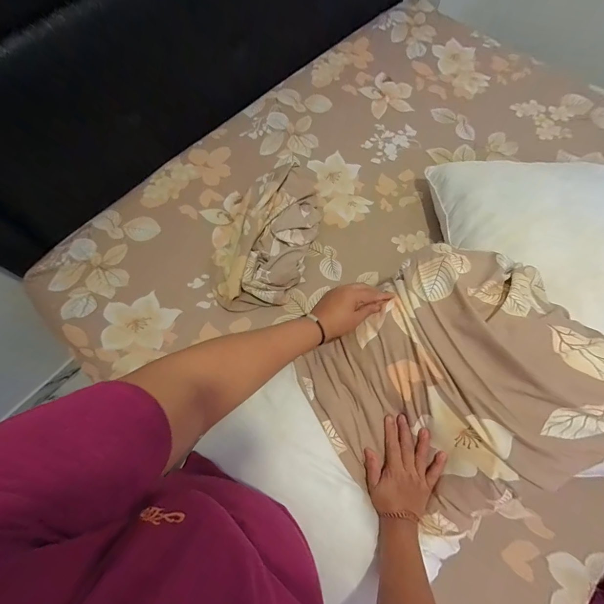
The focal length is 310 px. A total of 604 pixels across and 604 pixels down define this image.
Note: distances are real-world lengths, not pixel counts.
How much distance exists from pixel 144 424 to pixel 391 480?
38.8 cm

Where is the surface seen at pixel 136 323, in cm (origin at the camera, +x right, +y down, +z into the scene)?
(-36.5, 4.8, 68.8)

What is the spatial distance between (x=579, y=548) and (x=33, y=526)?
2.707 feet

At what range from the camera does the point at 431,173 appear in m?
0.764

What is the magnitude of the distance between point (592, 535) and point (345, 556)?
49.1cm

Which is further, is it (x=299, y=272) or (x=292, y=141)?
(x=292, y=141)

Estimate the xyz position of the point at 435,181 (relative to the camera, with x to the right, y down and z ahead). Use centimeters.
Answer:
(32.3, -29.1, 75.4)

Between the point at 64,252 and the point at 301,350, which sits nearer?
the point at 301,350

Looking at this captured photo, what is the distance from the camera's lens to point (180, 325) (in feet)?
2.293

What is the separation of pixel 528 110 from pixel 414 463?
1.063 meters

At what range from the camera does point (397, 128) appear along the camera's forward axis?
902mm

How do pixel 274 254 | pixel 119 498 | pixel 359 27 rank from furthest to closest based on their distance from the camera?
1. pixel 359 27
2. pixel 274 254
3. pixel 119 498

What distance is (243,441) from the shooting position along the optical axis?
1.605 feet

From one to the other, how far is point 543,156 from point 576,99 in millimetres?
237

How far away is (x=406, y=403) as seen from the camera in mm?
467

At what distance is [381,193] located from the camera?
825 mm

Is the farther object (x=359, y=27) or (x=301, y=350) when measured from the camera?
(x=359, y=27)

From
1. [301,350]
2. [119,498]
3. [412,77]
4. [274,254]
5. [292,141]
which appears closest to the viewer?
[119,498]

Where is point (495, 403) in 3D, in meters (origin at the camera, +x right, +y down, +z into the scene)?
(0.250, 0.132, 0.404)

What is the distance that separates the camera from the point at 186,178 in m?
0.833

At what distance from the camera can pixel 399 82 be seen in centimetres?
97.0

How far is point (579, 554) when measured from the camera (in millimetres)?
556

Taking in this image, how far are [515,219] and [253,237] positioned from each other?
1.750 feet
